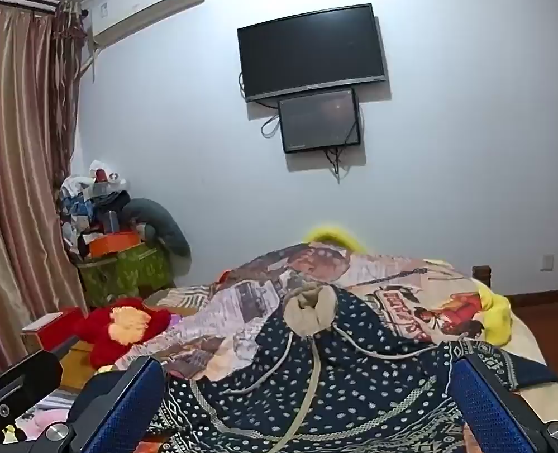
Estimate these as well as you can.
greater camera distance (the spot at <489, 418>, the spot at <350, 401>)	The spot at <350, 401>.
the spot at <37, 235> distance to camera	5.4 ft.
lens-to-spot at <332, 227> distance	6.0 ft.
the spot at <350, 401> to the spot at <60, 258> dist	6.3 ft.
est. distance the spot at <267, 227> to the spot at <489, 418>	6.1 ft.
